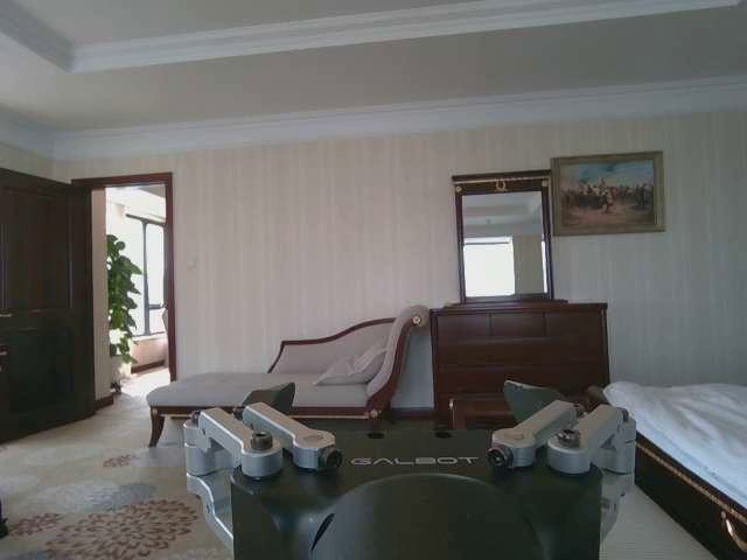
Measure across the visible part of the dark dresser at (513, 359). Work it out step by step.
Physical size ≈ 111.9 cm
Edge pixels: (433, 365), (607, 354)
Size in the image = √((607 − 433)² + (365 − 354)²) = 174 px
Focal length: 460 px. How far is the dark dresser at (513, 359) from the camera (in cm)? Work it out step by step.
Distance = focal length × physical size / size in the image = 460 × 111.9 / 174 = 295.8 cm
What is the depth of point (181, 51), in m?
2.707
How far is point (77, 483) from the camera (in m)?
2.435
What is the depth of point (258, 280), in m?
3.677
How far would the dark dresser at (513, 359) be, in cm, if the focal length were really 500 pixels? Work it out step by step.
Distance = focal length × physical size / size in the image = 500 × 111.9 / 174 = 321.6 cm
